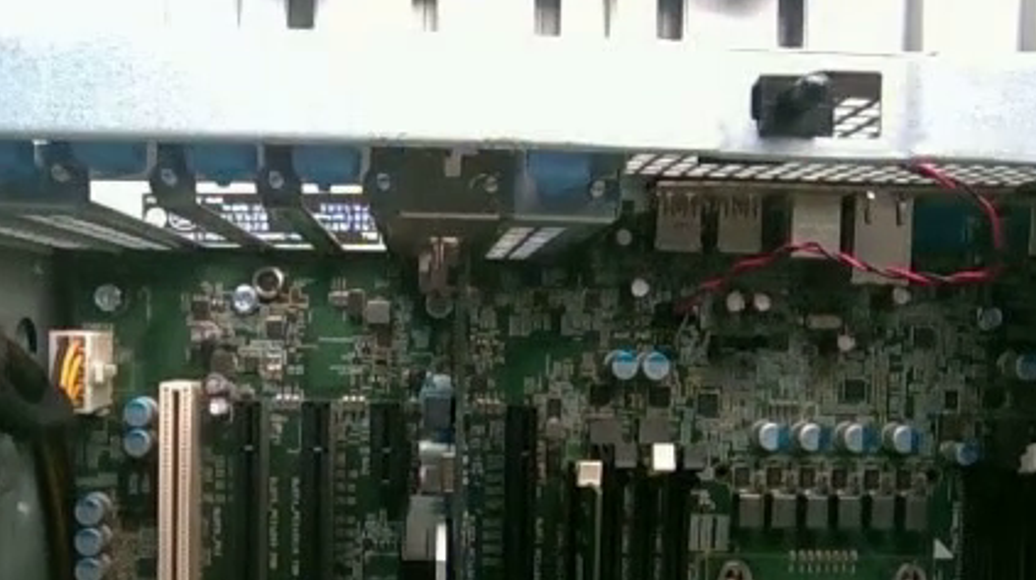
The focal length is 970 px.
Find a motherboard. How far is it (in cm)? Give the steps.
Position in the image: (655, 463)
Edges: (78, 492), (960, 505)
Size in pixels = sqrt((960 - 78)^2 + (505 - 492)^2) = 882 px
Actual size: about 27.3 cm
Depth = focal length * actual size / size in pixels = 970 * 27.3 / 882 = 30.0 cm
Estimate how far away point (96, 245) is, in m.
0.27
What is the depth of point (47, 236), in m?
0.24
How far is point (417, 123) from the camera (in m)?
0.14
